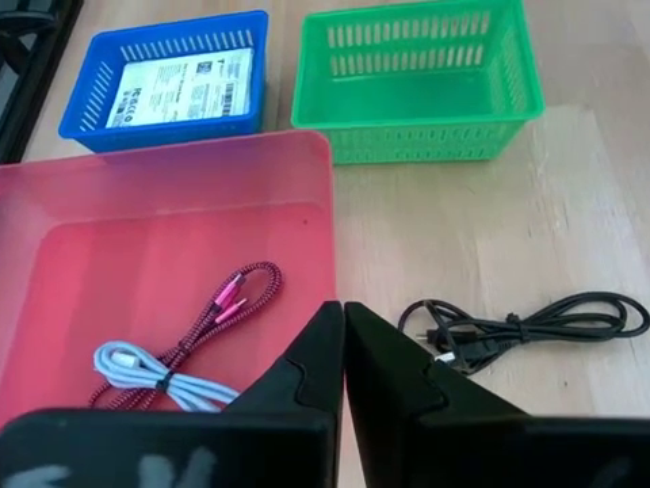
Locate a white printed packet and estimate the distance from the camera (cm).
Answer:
(184,84), 35.3 cm

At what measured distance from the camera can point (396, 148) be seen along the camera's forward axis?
30.5 cm

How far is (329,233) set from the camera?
301 millimetres

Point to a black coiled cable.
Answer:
[530, 326]

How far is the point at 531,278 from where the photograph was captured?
0.281 meters

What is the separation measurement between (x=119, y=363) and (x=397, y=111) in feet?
0.889

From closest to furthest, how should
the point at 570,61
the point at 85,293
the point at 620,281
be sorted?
1. the point at 620,281
2. the point at 85,293
3. the point at 570,61

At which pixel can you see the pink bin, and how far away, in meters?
(123, 190), 0.311 meters

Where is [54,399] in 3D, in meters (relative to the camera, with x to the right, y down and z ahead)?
(-0.179, 0.103, 0.274)

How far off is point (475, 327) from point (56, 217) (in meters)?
0.317

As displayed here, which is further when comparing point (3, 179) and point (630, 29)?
point (630, 29)

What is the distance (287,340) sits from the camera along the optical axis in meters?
0.278

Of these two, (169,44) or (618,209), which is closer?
(618,209)

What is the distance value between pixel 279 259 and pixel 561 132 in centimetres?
22.2

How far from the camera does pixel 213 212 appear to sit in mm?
329

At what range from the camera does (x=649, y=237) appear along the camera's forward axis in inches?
11.24

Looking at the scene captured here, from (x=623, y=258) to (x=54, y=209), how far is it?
39.6 centimetres

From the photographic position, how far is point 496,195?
0.310 meters

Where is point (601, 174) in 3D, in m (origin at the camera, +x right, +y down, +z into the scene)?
(0.186, -0.047, 0.309)

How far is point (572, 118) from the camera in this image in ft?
1.092

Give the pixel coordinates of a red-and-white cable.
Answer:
(191, 339)
